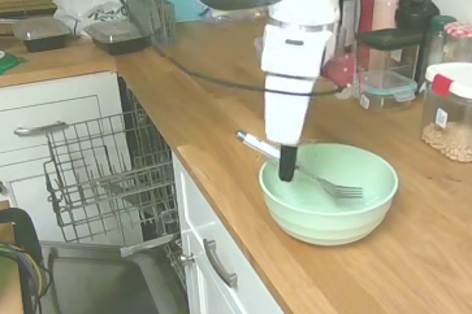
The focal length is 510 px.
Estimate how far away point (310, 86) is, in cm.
56.1
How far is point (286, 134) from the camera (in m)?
0.576
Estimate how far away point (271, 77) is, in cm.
56.4
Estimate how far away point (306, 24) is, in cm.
56.8
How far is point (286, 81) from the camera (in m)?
0.560
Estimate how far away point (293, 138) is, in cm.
57.9
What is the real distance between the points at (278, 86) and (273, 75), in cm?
1.5
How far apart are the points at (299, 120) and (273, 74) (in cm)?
5.9
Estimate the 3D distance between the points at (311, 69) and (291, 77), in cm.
2.6
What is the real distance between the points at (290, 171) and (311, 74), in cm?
19.3
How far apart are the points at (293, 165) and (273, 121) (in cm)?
14.0
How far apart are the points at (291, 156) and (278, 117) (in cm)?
12.9
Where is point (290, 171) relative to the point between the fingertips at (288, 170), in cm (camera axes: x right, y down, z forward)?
0.3, 0.2, -1.0
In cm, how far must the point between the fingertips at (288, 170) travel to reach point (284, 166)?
1.6
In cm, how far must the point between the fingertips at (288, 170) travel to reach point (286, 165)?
1.8
